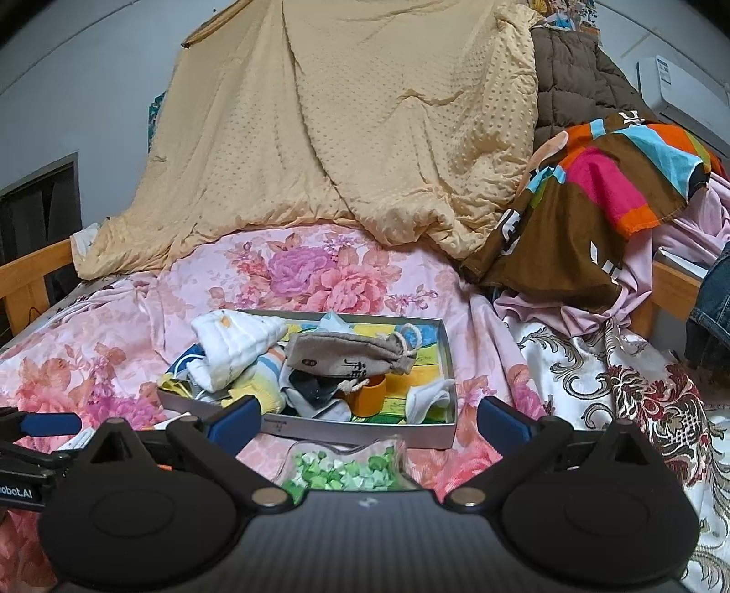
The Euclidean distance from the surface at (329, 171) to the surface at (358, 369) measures fifty-eight centimetres.
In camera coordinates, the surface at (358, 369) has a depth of thirty-six centimetres.
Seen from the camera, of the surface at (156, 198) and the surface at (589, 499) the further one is the surface at (156, 198).
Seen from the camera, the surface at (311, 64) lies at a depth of eighty centimetres.
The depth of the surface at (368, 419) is thirty-seven centimetres.
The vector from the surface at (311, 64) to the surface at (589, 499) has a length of one hundred twelve centimetres.
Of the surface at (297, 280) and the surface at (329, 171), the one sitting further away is the surface at (329, 171).
